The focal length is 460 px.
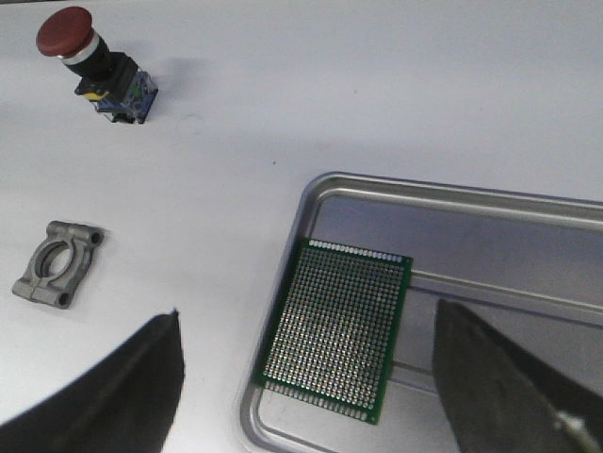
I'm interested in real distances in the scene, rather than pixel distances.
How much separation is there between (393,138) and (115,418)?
0.740ft

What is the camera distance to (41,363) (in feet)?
0.894

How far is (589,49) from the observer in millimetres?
261

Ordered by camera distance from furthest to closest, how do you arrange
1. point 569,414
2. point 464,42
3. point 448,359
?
point 464,42, point 448,359, point 569,414

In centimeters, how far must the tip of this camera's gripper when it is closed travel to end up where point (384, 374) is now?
11.1

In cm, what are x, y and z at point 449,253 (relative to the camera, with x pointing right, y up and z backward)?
(7.5, -1.9, -23.1)

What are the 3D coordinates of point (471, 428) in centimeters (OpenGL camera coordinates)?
(3.5, -4.3, -9.5)

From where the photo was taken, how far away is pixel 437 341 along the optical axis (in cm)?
11.2

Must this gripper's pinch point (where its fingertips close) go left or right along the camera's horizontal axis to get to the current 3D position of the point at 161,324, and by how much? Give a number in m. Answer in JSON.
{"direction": "left", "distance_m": 0.034}

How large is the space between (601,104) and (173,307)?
25.5 centimetres

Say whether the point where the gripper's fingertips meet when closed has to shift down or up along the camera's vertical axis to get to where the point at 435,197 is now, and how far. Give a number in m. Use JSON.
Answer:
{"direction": "up", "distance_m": 0.041}

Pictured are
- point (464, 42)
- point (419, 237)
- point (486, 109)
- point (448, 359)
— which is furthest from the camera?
point (464, 42)

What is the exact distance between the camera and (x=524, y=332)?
20.7 centimetres

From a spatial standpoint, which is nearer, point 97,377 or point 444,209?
point 97,377

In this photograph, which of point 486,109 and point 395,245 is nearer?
point 395,245

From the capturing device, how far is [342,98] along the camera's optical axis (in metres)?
0.296

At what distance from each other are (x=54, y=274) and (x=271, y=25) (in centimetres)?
22.8

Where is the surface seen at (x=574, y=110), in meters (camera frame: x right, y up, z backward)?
(0.145, 0.055, -0.247)

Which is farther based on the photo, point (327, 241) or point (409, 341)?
point (327, 241)

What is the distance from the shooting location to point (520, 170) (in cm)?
24.1

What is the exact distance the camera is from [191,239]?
281 mm

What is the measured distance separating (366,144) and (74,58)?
186 millimetres

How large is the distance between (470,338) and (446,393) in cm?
2.2

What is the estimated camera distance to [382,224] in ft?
0.813

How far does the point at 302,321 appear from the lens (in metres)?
0.236

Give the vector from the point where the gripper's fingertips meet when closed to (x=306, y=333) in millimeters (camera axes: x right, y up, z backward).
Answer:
(1, -27, -116)

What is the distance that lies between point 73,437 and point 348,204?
20.5 centimetres
